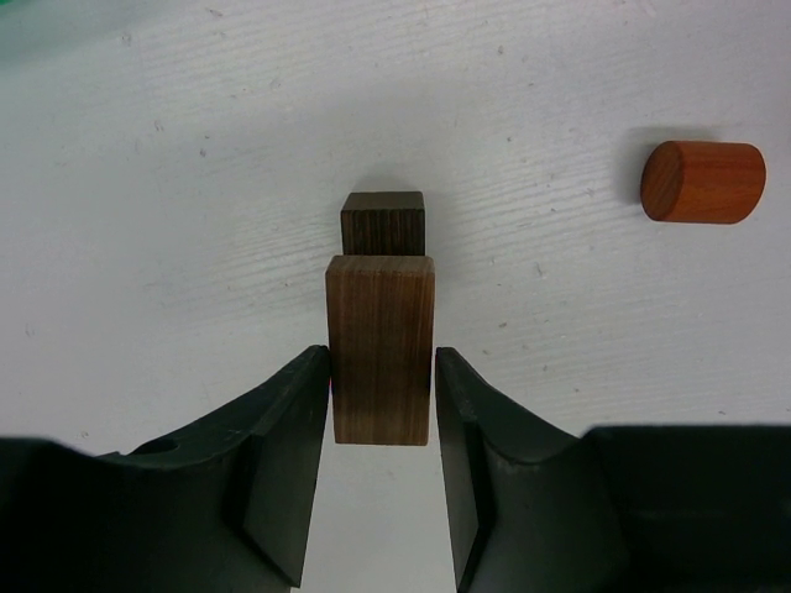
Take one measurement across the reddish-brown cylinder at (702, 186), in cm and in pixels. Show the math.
Real span ≈ 2.8 cm
Opposite edges: (701, 222), (704, 141)
Span in the image = √((704 − 701)² + (222 − 141)²) = 81 px
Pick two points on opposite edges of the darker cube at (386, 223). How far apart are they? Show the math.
Real span ≈ 2.9 cm
Opposite edges: (341, 223), (424, 223)
Span in the image = 424 − 341 = 83 px
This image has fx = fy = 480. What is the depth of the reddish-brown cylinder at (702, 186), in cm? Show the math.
Distance = focal length × real span ÷ span in the image = 480 × 2.8 ÷ 81 = 16.6 cm
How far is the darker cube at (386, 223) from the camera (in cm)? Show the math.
Distance = focal length × real span ÷ span in the image = 480 × 2.9 ÷ 83 = 16.8 cm
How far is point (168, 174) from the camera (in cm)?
19.2
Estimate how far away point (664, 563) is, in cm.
3.2
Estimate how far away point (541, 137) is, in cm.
18.5
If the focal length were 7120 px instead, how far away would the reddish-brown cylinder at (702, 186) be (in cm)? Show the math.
Distance = focal length × real span ÷ span in the image = 7120 × 2.8 ÷ 81 = 246.1 cm
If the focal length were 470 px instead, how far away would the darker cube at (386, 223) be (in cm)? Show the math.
Distance = focal length × real span ÷ span in the image = 470 × 2.9 ÷ 83 = 16.4 cm
